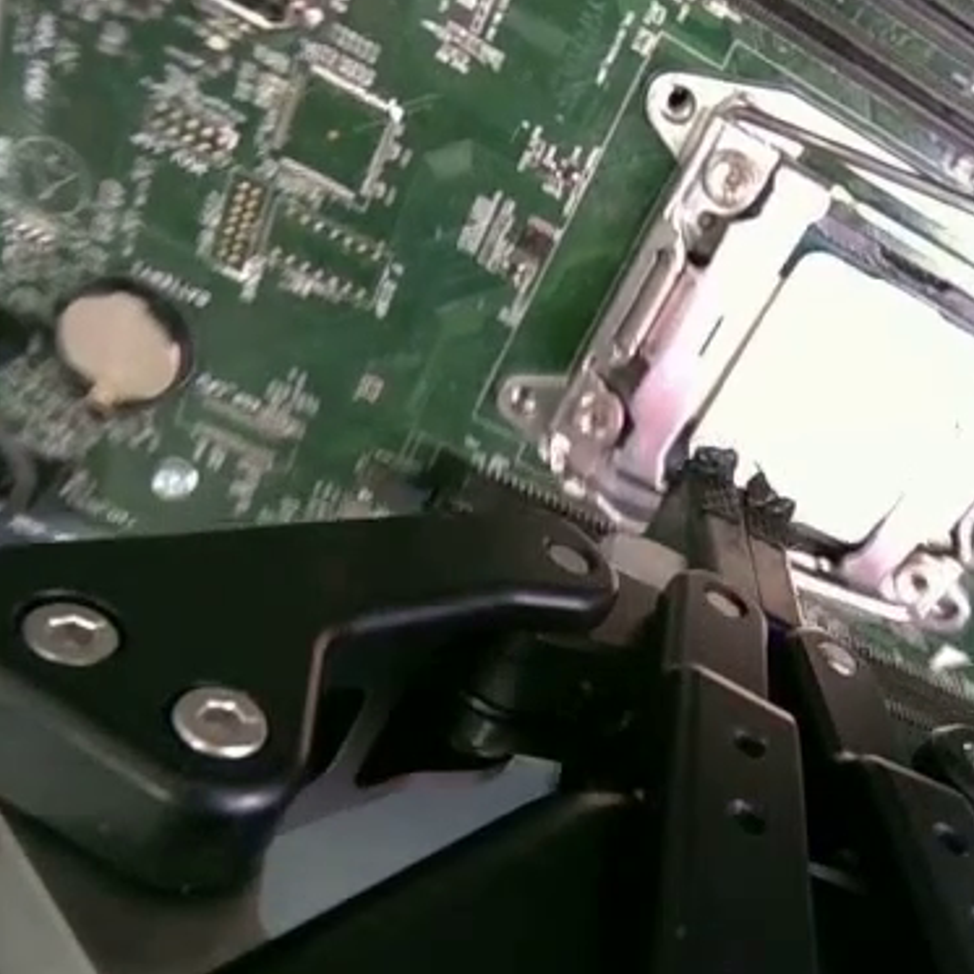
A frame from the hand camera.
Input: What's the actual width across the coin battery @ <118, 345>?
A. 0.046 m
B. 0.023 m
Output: B. 0.023 m
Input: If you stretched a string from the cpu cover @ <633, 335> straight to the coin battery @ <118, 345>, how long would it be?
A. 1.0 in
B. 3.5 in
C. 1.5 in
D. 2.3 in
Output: B. 3.5 in
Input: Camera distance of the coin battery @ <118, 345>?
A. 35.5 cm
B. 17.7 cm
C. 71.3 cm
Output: B. 17.7 cm
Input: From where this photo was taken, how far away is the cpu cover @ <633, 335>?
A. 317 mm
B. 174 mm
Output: B. 174 mm
